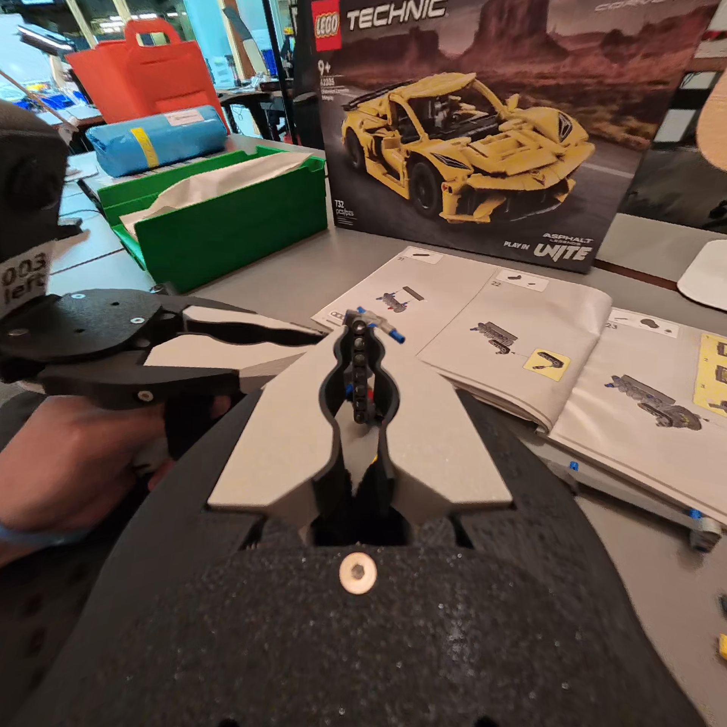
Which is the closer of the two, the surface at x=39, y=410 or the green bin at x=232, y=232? That would be the surface at x=39, y=410.
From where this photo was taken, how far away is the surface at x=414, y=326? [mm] That's 325 millimeters.
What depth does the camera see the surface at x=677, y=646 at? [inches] Approximately 6 inches.
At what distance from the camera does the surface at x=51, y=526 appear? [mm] Estimated at 160 millimeters.
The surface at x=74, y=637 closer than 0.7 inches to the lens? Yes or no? No.
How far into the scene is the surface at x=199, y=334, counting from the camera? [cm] It's about 16 centimeters away.
